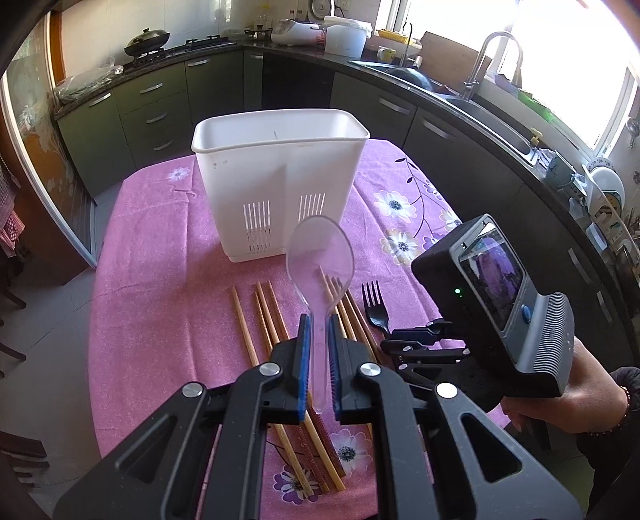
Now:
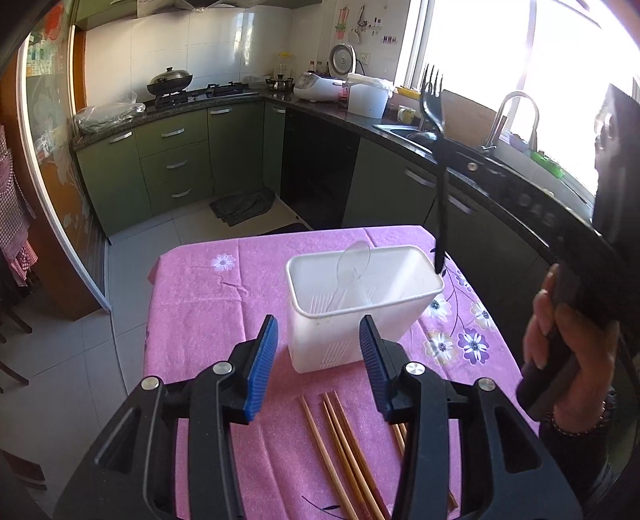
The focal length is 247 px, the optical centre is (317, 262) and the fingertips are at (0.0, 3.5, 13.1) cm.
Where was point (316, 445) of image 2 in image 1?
[243, 342]
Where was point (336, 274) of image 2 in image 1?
[254, 134]
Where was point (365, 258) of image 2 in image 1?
[285, 121]
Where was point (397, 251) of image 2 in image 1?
[322, 114]
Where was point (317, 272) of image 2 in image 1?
[233, 133]
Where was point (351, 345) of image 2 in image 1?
[274, 210]
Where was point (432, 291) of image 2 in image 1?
[354, 137]
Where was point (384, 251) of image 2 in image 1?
[307, 114]
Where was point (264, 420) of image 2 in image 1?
[192, 313]
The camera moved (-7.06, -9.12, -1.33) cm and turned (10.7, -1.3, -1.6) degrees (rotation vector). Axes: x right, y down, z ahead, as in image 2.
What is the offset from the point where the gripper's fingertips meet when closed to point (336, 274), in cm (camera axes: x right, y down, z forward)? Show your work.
Match in image 1: (254, 134)
Lens distortion: too large to triangulate
Depth ≈ 23.9 cm
Right of the camera = (x - centre x) × depth / focal length = (336 - 317) × 23.9 / 247 = 1.8 cm
Down from the camera = (y - centre y) × depth / focal length = (274 - 262) × 23.9 / 247 = 1.2 cm
Offset = (right, down, depth) - fingertips = (1.8, 1.2, 23.9) - (0.0, 3.5, 13.1) = (1.8, -2.3, 10.8) cm
Between the fingers? no
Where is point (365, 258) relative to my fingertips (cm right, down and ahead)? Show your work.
Match in image 1: (285, 121)
Lens distortion: too large to triangulate
Depth ≈ 23.7 cm
Right of the camera = (x - centre x) × depth / focal length = (365 - 317) × 23.7 / 247 = 4.6 cm
Down from the camera = (y - centre y) × depth / focal length = (258 - 262) × 23.7 / 247 = -0.4 cm
Offset = (right, down, depth) - fingertips = (4.6, -0.4, 23.7) - (0.0, 3.5, 13.1) = (4.6, -3.9, 10.6) cm
Between the fingers? no
